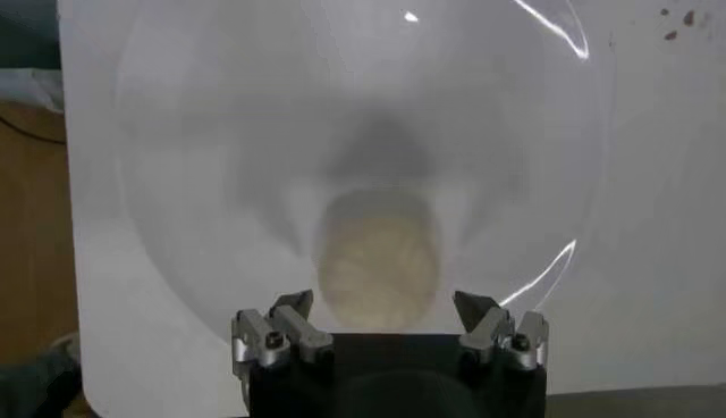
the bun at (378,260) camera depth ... 263 mm.
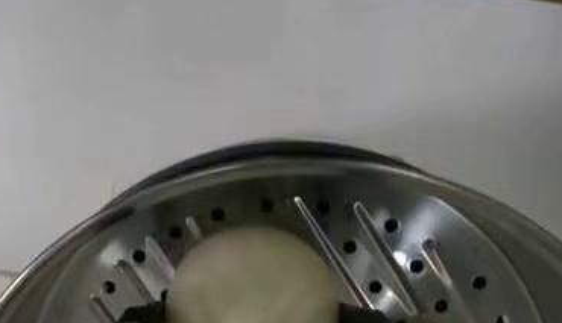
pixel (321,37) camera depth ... 390 mm.
